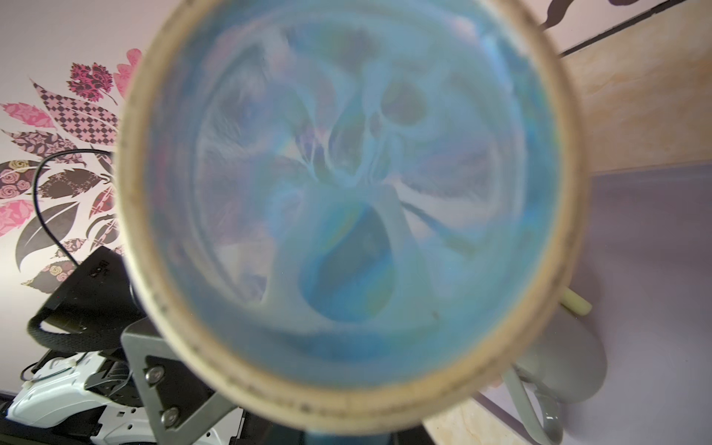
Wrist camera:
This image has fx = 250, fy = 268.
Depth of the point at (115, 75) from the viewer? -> 620 mm
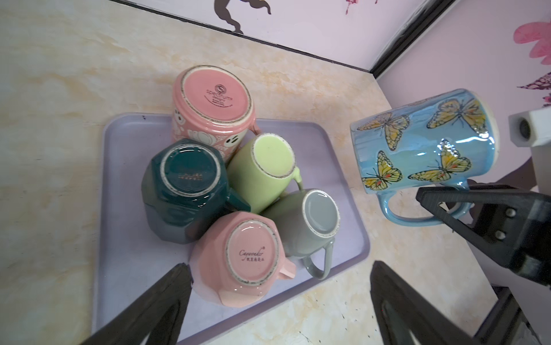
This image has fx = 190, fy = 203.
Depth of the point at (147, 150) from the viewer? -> 258 mm
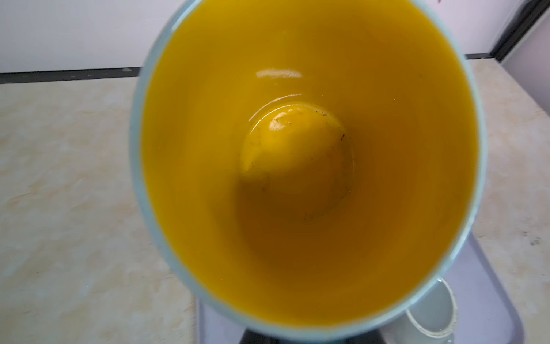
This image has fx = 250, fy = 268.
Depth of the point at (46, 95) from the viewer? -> 440 mm
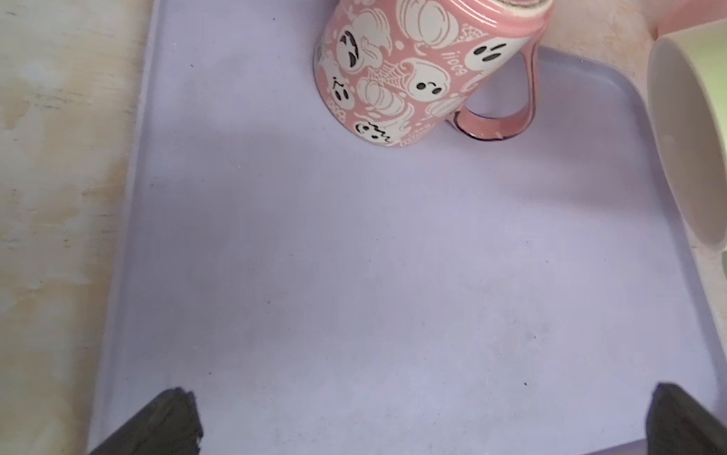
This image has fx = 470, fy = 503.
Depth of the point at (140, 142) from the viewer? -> 222 mm
